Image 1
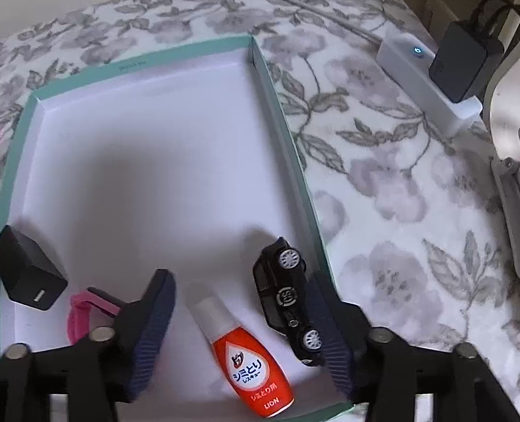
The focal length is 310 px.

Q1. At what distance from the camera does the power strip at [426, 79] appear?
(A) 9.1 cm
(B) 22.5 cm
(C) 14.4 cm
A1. (B)

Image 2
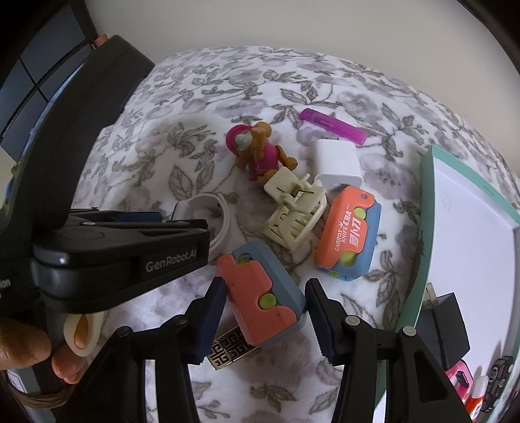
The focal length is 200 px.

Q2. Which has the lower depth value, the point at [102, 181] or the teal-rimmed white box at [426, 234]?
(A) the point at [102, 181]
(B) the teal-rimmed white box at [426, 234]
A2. (B)

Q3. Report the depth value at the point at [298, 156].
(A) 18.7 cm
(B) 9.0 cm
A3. (A)

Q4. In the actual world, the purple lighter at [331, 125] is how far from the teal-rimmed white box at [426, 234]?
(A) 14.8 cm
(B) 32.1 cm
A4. (A)

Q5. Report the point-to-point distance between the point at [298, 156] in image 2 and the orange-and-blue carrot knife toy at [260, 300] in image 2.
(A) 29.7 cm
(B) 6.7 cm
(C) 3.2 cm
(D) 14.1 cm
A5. (D)

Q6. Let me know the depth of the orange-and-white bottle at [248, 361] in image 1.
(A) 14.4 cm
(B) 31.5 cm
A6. (A)

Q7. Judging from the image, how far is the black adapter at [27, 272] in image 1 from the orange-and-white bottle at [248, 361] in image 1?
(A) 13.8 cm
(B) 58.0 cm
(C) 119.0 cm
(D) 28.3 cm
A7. (A)

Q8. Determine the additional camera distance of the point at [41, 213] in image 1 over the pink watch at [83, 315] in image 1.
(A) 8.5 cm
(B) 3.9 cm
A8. (B)

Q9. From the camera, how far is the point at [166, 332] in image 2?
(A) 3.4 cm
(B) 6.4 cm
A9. (B)

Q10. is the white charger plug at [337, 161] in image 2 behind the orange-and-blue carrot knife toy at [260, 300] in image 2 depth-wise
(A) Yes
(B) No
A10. (A)

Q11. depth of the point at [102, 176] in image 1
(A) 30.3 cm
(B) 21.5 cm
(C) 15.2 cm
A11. (B)

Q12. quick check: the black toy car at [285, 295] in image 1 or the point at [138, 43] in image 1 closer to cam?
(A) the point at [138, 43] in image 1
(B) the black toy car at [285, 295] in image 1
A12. (B)

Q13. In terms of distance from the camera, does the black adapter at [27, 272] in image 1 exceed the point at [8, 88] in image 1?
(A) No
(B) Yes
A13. (A)

